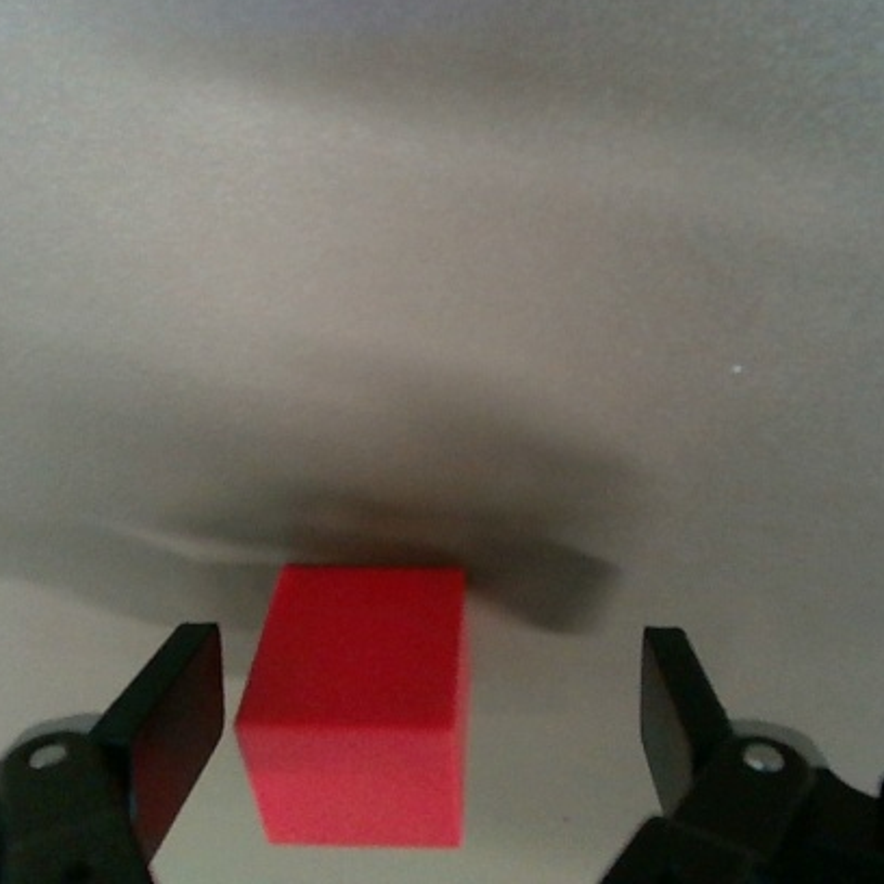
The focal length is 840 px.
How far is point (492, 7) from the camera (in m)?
0.104
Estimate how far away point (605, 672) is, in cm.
16.4
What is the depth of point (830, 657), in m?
0.159
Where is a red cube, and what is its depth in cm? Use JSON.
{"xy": [354, 705], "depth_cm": 13.1}
